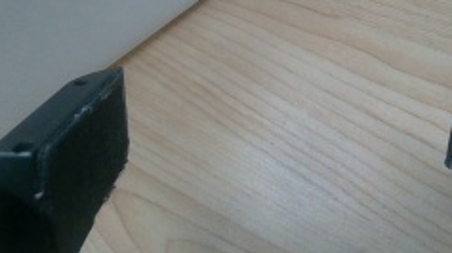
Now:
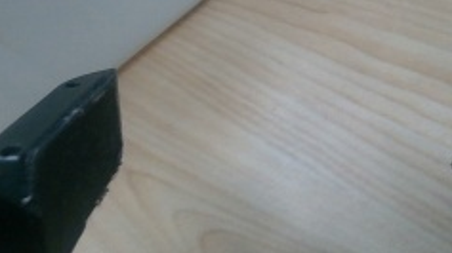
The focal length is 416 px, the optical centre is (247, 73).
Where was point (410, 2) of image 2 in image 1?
[432, 10]
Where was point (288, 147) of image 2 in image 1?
[301, 168]
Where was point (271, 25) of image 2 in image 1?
[279, 29]
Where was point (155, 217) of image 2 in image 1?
[143, 247]
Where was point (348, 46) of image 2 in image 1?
[365, 55]
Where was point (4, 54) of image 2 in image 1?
out of view
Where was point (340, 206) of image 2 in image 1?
[363, 240]
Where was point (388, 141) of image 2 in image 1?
[415, 165]
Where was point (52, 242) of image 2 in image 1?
on the gripper
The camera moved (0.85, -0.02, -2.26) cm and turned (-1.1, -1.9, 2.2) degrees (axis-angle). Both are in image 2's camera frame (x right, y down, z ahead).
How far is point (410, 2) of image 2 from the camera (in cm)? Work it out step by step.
In image 1: (432, 10)
Lens distortion: small
Without the rotation = (432, 10) rotated by (1.1, 1.9, -2.2) degrees = (447, -7)
Parallax in x = 447 - 410 = 37 px
Pixels from centre = 447 - 247 = 200 px
Depth = (focal length · move right - pixels from centre · move ahead) / parallax = (416 · 0.85 - 200 · (-2.26)) / 37 = (353.6 - (-452)) / 37 = 805.6 / 37 = 21.8 cm
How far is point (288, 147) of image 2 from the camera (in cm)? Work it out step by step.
In image 1: (301, 168)
Lens distortion: small
Without the rotation = (301, 168) rotated by (1.1, 1.9, -2.2) degrees = (318, 158)
Parallax in x = 318 - 288 = 30 px
Pixels from centre = 318 - 247 = 71 px
Depth = (focal length · move right - pixels from centre · move ahead) / parallax = (416 · 0.85 - 71 · (-2.26)) / 30 = (353.6 - (-160.46)) / 30 = 514.06 / 30 = 17.1 cm
